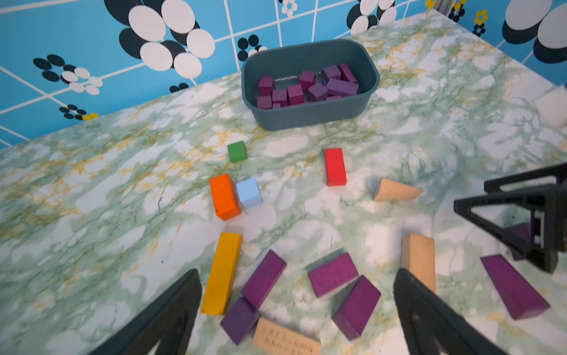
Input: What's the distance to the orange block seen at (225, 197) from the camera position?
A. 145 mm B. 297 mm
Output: B.
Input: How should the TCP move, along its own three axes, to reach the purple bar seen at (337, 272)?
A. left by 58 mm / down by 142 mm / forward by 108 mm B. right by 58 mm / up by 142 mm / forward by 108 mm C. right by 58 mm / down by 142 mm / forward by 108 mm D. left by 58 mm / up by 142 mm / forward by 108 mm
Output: C.
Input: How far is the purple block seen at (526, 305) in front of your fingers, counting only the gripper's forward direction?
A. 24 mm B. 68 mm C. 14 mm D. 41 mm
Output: B.
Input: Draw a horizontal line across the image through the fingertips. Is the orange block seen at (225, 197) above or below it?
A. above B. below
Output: A.
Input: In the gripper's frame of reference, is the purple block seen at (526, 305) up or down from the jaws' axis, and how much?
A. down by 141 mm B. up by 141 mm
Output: A.
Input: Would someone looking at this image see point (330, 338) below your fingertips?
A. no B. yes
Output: B.
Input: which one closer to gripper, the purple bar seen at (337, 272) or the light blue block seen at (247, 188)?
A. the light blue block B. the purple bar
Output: B.
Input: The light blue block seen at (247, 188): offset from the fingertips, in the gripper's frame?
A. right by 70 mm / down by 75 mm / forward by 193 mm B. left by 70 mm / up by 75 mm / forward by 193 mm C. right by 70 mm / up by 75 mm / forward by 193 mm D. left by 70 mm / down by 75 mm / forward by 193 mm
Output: D.
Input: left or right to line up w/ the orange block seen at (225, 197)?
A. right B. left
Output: B.
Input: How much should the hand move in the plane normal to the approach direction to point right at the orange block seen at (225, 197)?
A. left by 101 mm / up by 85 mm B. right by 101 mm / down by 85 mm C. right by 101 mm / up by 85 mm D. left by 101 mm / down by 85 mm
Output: D.
